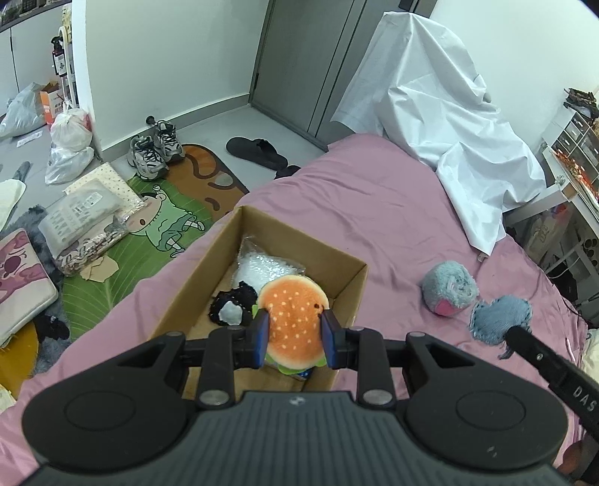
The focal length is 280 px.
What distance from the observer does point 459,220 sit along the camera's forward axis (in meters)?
0.518

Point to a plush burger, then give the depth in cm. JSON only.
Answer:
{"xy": [293, 323], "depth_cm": 14.2}

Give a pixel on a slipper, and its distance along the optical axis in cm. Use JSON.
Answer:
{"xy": [257, 150], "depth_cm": 110.6}

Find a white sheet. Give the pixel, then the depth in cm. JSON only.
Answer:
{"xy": [442, 123], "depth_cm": 63.6}

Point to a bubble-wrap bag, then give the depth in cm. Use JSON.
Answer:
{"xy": [262, 264], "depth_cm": 30.4}

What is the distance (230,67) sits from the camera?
45.78 inches

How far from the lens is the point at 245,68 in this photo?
4.095 ft

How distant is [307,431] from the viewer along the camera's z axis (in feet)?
0.159

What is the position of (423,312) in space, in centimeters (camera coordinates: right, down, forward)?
(18.2, 9.1, 36.5)

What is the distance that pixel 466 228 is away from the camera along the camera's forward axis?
49.3 centimetres

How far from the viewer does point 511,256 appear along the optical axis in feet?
1.620

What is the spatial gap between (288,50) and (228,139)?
0.549 metres

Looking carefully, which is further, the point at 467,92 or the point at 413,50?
the point at 467,92

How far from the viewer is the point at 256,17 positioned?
3.291 ft

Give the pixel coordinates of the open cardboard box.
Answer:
(354, 279)

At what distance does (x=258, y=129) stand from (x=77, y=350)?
1.318m

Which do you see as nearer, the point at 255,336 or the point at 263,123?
the point at 255,336

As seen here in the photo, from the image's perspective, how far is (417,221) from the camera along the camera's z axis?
479mm

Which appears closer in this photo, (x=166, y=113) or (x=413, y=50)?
(x=413, y=50)

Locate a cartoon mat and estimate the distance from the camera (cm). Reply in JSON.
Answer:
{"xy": [161, 228], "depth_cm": 85.4}

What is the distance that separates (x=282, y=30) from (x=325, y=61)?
30.1 cm

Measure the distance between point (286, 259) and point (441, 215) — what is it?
37.3 centimetres

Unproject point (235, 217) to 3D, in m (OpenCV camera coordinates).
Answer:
(-0.062, -0.033, 0.279)
